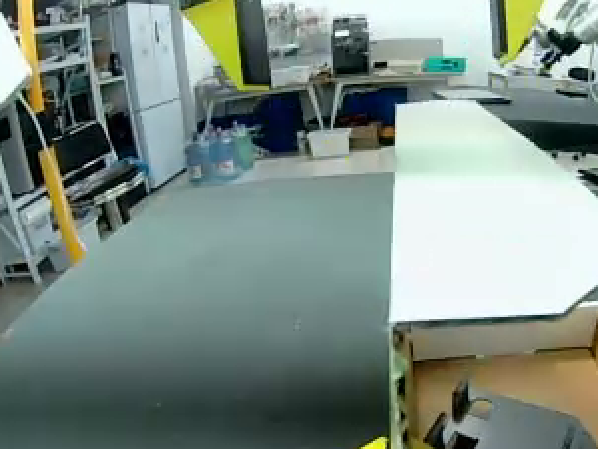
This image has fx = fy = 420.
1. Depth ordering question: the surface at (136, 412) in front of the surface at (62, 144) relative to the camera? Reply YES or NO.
YES
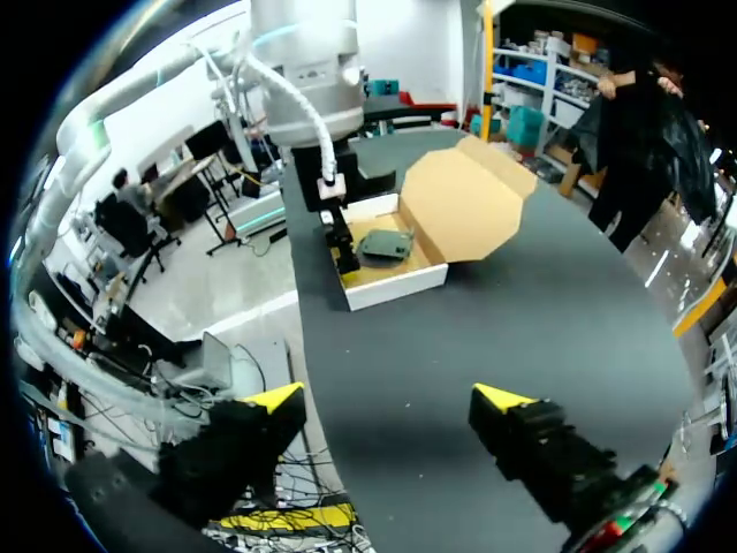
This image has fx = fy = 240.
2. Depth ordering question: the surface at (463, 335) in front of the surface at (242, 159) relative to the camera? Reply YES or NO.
YES
